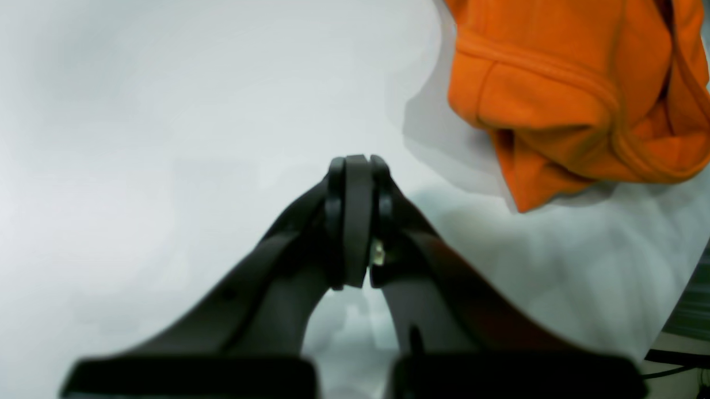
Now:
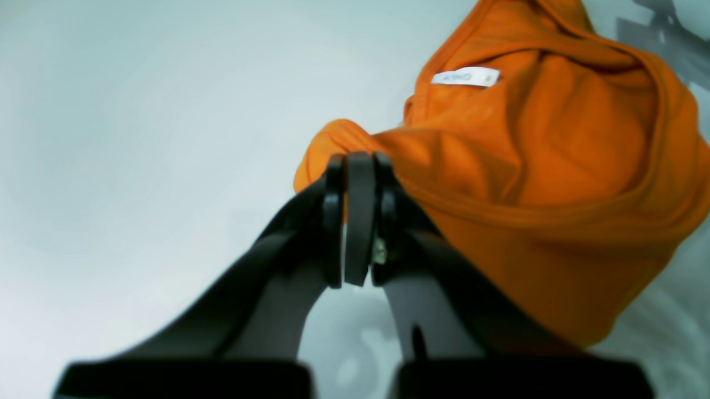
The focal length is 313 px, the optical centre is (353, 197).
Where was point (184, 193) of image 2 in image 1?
out of view
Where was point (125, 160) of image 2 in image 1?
out of view
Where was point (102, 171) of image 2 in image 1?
out of view
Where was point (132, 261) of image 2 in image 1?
[99, 10]
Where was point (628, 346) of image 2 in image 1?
[573, 200]
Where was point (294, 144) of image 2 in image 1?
out of view
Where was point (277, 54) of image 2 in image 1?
out of view
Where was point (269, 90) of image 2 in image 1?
out of view
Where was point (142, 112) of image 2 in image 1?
out of view
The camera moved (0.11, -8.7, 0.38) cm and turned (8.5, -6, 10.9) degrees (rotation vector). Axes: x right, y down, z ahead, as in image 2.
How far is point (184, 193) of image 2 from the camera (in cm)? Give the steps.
In image 1: out of view, so can't triangulate
Depth by eye: about 19.8 cm
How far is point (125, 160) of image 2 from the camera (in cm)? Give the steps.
In image 1: out of view, so can't triangulate
Depth by eye: about 20.4 cm
